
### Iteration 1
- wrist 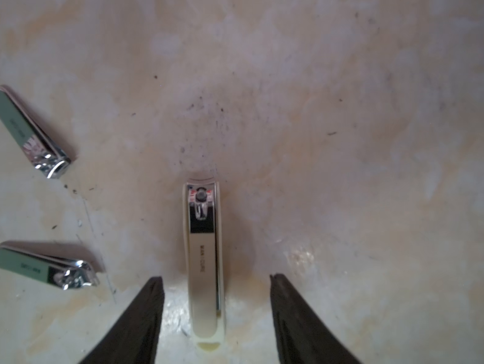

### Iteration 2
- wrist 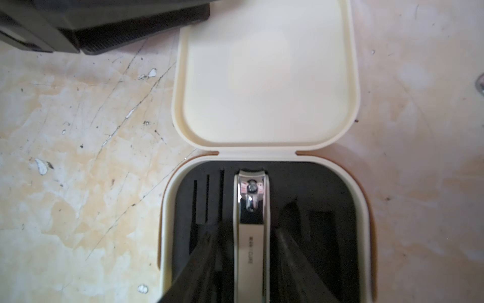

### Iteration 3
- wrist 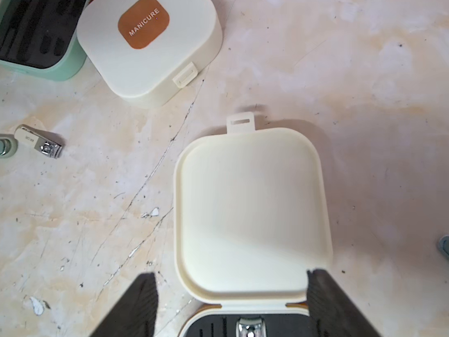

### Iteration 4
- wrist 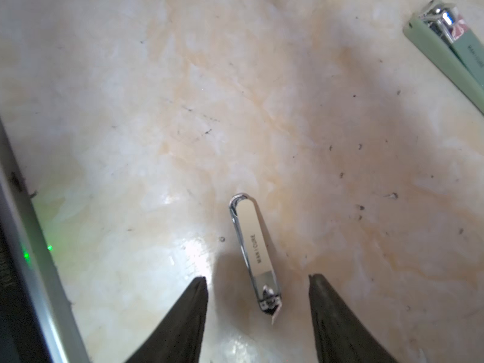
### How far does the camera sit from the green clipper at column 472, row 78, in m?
In this image, the depth of the green clipper at column 472, row 78 is roughly 0.113 m.

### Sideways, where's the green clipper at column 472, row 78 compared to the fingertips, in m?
Centering the tool tip on the green clipper at column 472, row 78 calls for a sideways translation of 0.121 m right.

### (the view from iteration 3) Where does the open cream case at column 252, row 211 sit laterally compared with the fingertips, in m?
Taken left-right from the claw, the open cream case at column 252, row 211 is located 0.019 m right.

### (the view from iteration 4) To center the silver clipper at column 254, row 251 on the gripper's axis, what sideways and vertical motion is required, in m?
For the TCP to aim directly at the silver clipper at column 254, row 251, the required in-plane correction is 0.000 m left and 0.006 m up.

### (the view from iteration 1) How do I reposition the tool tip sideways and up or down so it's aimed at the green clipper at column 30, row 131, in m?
To center the green clipper at column 30, row 131 on the tool axis, the gripper moves 0.100 m left and 0.058 m up.

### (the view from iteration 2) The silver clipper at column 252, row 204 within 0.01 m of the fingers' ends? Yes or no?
No

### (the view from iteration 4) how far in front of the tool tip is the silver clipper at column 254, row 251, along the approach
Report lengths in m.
The forward distance from the fingertips along the gripper's axis to the silver clipper at column 254, row 251 is 0.020 m.

